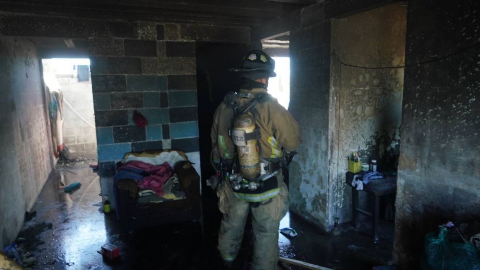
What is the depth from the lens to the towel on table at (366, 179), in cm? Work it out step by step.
Edge pixels: (352, 187), (378, 171)
True size across the view ≈ 32.8 cm
Size in pixels = √((378 − 352)² + (187 − 171)²) = 31 px
Focal length ≈ 320 px
Depth = focal length × true size ÷ size in pixels = 320 × 32.8 ÷ 31 = 338.6 cm
